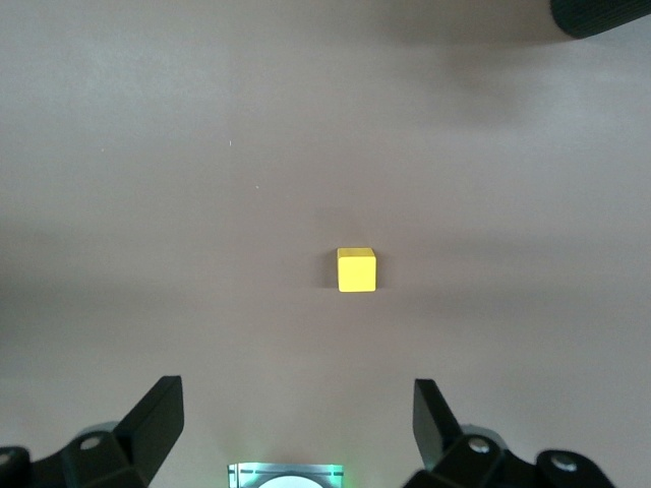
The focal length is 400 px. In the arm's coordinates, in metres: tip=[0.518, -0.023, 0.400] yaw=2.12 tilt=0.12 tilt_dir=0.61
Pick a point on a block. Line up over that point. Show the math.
Block: pixel (356, 261)
Where the gripper would land: (315, 221)
Gap right in the image ≈ 0.055 m
Gap up in the image ≈ -0.046 m
Image right, in the arm's axes = (cos(yaw), sin(yaw)) = (cos(2.12), sin(2.12)) = (-0.522, 0.853)
Image up, in the arm's axes = (-sin(yaw), cos(yaw)) = (-0.853, -0.522)
Move = gap right × image right + gap up × image up = 0.055 × (-0.522, 0.853) + (-0.046) × (-0.853, -0.522) = (0.011, 0.071) m
Target = tip + move = (0.518, -0.023) + (0.011, 0.071) = (0.529, 0.048) m
Distance to move = √(0.011² + 0.071²) = 0.072 m
Already lined up (within 0.02 m)? 0.072 ≥ 0.02, so no
